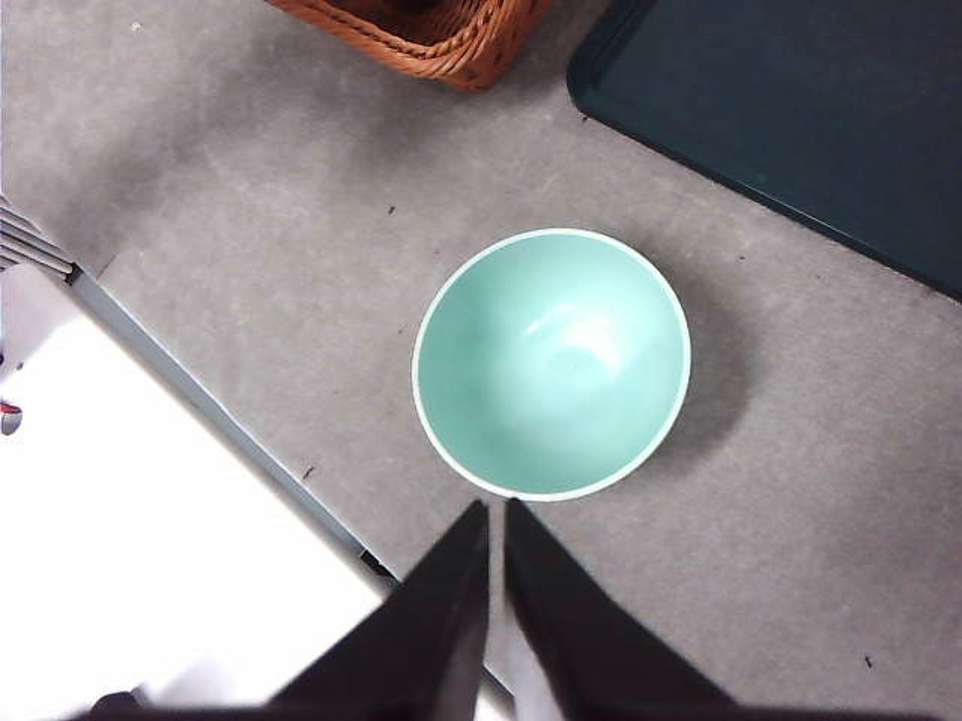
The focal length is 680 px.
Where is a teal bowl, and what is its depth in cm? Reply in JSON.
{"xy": [552, 361], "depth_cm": 32.8}
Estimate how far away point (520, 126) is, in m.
0.39
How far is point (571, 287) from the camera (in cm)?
31.5
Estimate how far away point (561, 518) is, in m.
0.32
